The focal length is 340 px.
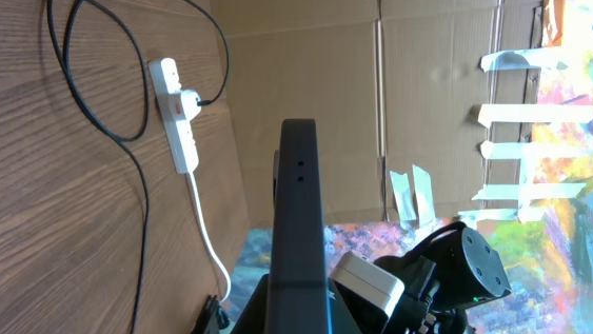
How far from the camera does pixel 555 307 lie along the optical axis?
1.17 metres

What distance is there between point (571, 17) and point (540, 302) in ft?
3.03

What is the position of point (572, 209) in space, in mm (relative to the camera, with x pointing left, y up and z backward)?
(-864, -132, -1040)

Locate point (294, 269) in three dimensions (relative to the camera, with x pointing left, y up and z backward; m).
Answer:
(0.000, -0.023, -0.075)

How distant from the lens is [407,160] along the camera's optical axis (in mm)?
1016

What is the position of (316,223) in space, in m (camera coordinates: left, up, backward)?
(-0.005, -0.014, -0.086)

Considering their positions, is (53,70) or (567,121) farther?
(567,121)

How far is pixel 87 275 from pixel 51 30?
279 mm

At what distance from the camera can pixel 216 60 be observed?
0.93 m

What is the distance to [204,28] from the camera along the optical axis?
0.86 m

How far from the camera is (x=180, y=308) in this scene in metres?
0.61

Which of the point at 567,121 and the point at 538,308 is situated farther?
the point at 538,308

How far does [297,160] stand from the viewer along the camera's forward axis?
10.6 centimetres

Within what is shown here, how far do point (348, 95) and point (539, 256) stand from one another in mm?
836

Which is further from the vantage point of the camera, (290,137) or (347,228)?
(347,228)

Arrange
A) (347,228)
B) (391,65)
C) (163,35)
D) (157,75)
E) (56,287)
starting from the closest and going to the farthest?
(56,287) < (157,75) < (163,35) < (391,65) < (347,228)

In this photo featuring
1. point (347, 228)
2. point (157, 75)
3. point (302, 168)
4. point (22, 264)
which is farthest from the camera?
point (347, 228)

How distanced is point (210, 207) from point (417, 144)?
0.61 meters

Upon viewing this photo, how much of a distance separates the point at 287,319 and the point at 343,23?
3.101 ft

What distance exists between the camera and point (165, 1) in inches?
26.15

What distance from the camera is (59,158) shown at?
1.238 feet

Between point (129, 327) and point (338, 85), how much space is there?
2.469 ft

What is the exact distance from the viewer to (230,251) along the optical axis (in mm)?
903
